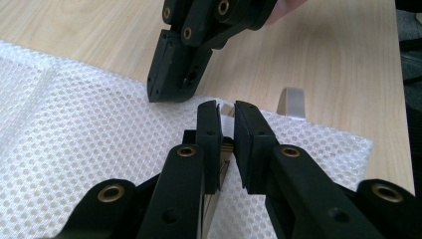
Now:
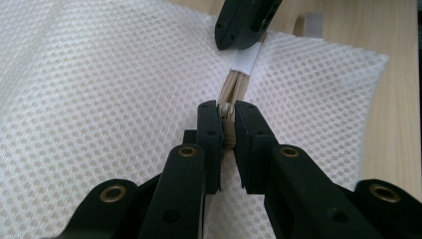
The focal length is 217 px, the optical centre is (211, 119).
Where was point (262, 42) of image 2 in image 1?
hidden
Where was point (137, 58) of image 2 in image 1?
[114, 141]
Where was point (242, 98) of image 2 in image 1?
hidden
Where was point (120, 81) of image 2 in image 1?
[95, 168]
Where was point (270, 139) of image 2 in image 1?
on the gripper
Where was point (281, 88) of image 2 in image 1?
hidden
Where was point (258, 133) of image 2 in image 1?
on the gripper
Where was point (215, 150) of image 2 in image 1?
on the gripper
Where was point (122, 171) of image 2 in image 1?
out of view
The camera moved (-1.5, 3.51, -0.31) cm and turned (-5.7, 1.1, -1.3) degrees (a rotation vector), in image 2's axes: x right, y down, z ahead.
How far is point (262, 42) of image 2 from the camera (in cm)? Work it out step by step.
Same point in image 1: hidden, so can't triangulate
Estimated depth ≈ 13.5 cm
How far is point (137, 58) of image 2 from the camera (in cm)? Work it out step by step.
Same point in image 1: (114, 141)
Lens distortion: small
With the camera's turn undone = (114, 141) rotated by (5.7, -1.1, 1.3) degrees = (109, 117)
Disparity in y = 117 - 58 = 59 px
Pixels from centre = 117 - 119 = -2 px
Depth = (focal length · move down - pixels from centre · move ahead) / disparity = (217 · 3.51 - (-2) · (-0.31)) / 59 = (761.67 - 0.62) / 59 = 761.05 / 59 = 12.9 cm
